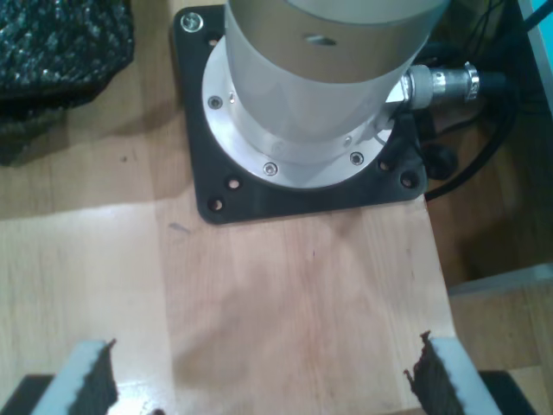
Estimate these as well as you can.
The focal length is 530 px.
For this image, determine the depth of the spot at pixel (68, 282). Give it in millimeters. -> 304 mm
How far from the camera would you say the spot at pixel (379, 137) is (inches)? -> 12.9 in
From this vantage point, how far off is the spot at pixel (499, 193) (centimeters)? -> 120.1 cm
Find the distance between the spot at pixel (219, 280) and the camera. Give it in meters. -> 0.313 m
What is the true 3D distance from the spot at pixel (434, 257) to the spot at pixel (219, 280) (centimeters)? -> 13.3 cm
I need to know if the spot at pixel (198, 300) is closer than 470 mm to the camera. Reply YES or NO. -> YES
